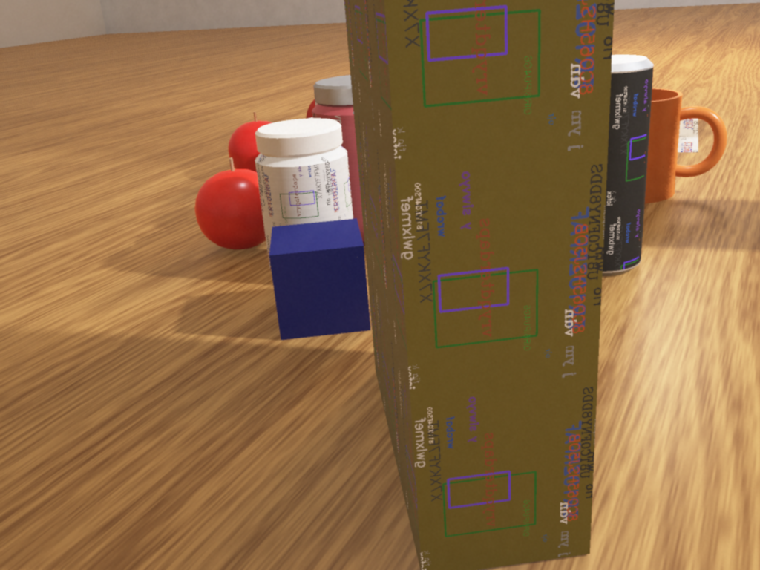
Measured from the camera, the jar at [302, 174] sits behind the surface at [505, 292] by twenty-six centimetres.
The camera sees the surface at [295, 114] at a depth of one hundred eighteen centimetres.
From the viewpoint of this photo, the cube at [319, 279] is forty-two centimetres away.
